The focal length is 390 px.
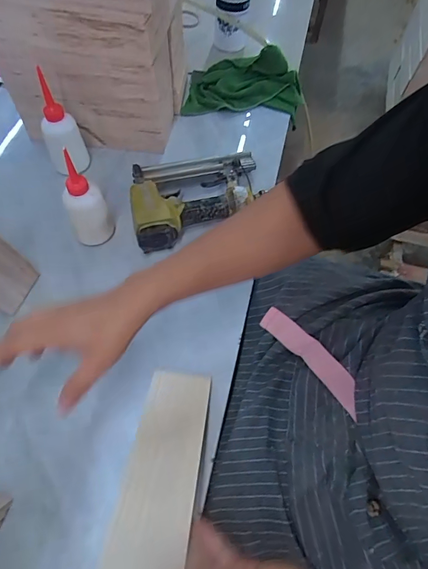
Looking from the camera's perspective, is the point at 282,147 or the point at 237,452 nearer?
the point at 237,452

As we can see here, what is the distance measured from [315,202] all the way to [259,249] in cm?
7.2

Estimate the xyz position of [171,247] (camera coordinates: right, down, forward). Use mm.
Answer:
(-65, -58, 594)

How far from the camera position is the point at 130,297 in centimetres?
37.2

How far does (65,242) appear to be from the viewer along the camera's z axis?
615 mm

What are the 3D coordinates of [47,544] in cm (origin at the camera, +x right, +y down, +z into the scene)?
(-17.6, 27.4, 41.1)

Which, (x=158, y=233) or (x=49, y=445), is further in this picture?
(x=158, y=233)

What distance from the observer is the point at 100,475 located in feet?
1.44

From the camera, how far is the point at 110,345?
0.37 meters

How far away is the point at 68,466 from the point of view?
0.44m

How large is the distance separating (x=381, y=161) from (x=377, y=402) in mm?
219

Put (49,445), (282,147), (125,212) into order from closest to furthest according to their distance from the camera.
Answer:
(49,445) < (125,212) < (282,147)

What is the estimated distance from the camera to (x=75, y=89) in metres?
0.61

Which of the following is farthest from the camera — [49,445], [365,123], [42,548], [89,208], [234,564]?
[365,123]

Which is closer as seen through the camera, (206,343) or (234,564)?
(234,564)

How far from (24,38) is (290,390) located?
24.61 inches

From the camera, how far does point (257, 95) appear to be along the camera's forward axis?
0.78 meters

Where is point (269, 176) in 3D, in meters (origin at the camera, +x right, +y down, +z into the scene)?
(0.102, -0.199, 0.704)

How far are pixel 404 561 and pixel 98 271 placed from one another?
0.51 m

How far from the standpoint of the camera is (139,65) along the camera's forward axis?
0.56 meters

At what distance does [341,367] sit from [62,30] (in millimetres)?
591

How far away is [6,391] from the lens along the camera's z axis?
47.9cm

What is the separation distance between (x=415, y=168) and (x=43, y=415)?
1.594 feet
